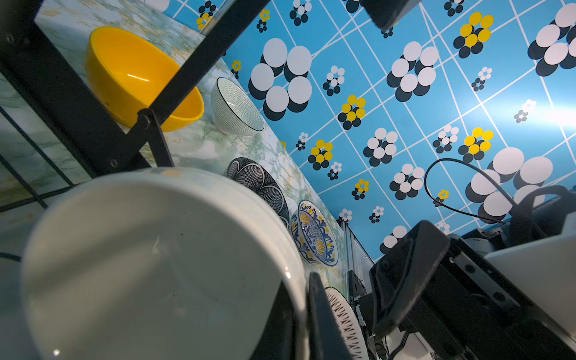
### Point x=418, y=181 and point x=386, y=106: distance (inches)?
9.7

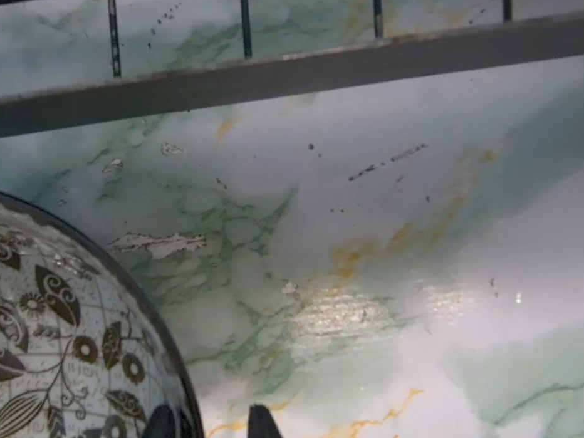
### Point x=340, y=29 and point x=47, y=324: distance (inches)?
5.1

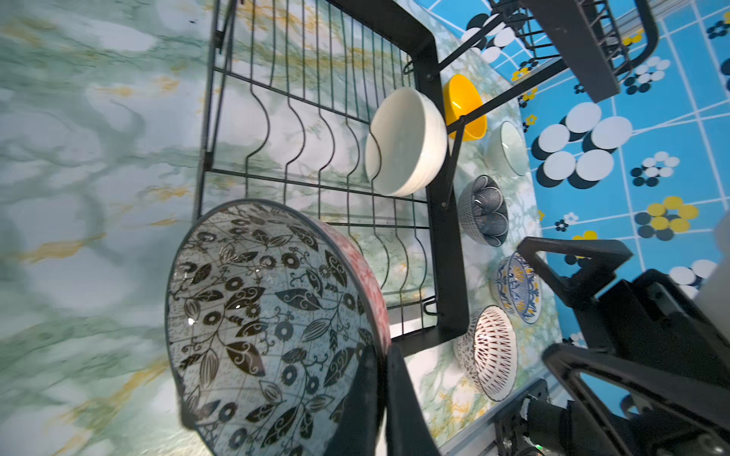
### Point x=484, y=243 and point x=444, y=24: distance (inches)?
19.2

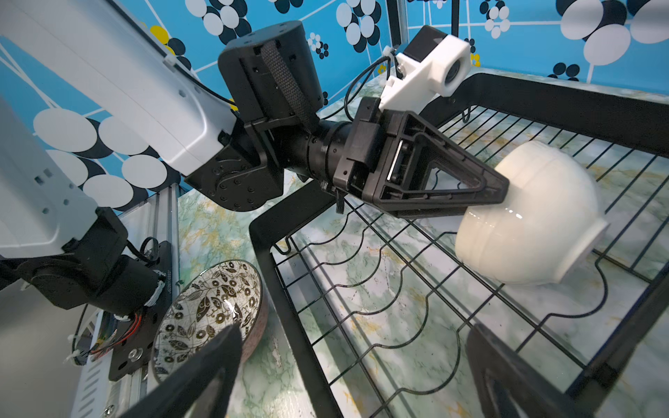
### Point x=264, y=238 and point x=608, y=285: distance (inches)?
14.0

